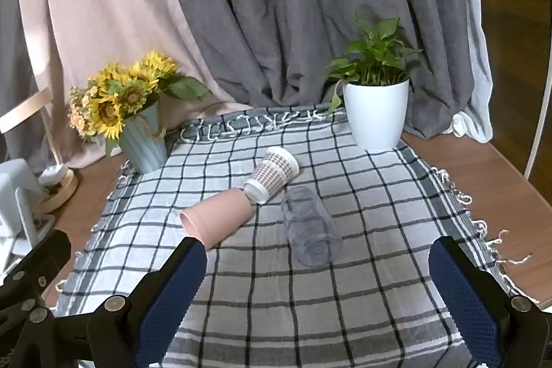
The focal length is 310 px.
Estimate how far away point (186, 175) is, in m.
0.646
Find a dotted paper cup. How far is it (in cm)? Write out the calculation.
Pixel: (278, 167)
Opposite edges: (259, 164), (281, 188)
Size in pixels = √((281 − 259)² + (188 − 164)²) = 33 px
Actual size ≈ 5.8 cm
Depth = focal length × actual size ÷ size in pixels = 310 × 5.8 ÷ 33 = 54.5 cm
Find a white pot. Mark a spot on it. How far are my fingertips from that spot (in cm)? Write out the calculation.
Where the fingertips would meet: pixel (319, 241), depth ≈ 12.9 cm
White pot: pixel (377, 109), depth ≈ 58.5 cm
Ahead = object depth − fingertip depth = 58.5 − 12.9 = 45.6 cm
Right of the fingertips ≈ 11.7 cm
Down from the fingertips ≈ -12.9 cm
Straight-line distance = √(ahead² + right² + down²) = √(45.6² + 11.7² + (-12.9)²) = 48.8 cm
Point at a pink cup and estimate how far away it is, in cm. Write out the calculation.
Pixel: (220, 214)
Opposite edges: (208, 197), (227, 236)
Size in pixels = √((227 − 208)² + (236 − 197)²) = 43 px
Actual size ≈ 6.7 cm
Depth = focal length × actual size ÷ size in pixels = 310 × 6.7 ÷ 43 = 48.3 cm
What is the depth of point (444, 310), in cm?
32.1
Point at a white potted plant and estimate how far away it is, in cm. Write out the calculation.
Pixel: (371, 71)
Opposite edges: (329, 71), (408, 90)
Size in pixels = √((408 − 329)² + (90 − 71)²) = 81 px
Actual size ≈ 16.1 cm
Depth = focal length × actual size ÷ size in pixels = 310 × 16.1 ÷ 81 = 61.6 cm
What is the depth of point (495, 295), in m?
0.070
